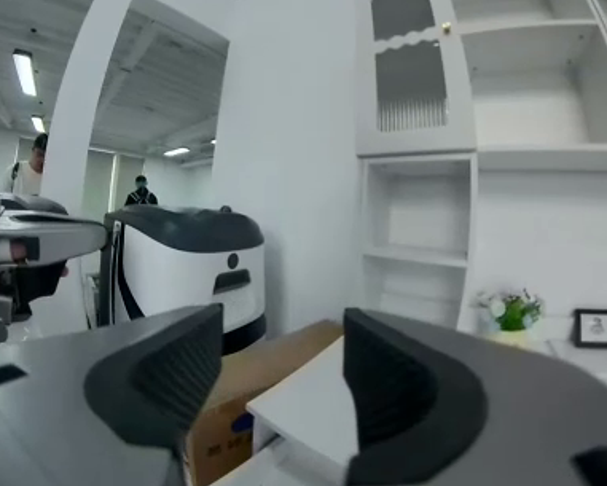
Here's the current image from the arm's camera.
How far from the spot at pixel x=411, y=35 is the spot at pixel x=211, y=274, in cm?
91.4cm
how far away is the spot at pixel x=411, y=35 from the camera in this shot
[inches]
18.6in
